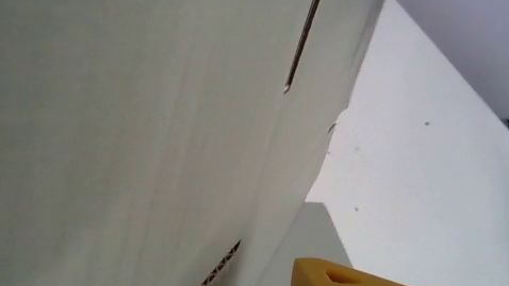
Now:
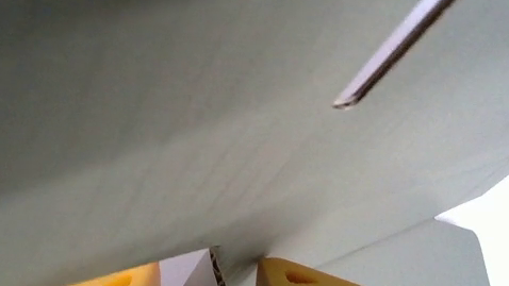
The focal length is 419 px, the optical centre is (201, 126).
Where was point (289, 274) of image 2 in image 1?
on the gripper
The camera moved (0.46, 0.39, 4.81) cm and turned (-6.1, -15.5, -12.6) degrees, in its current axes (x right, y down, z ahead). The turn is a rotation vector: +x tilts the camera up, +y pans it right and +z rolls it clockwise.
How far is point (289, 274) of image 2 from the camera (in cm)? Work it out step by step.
Same point in image 1: it moves with the camera, so can't triangulate
Depth by eye ≈ 8.2 cm
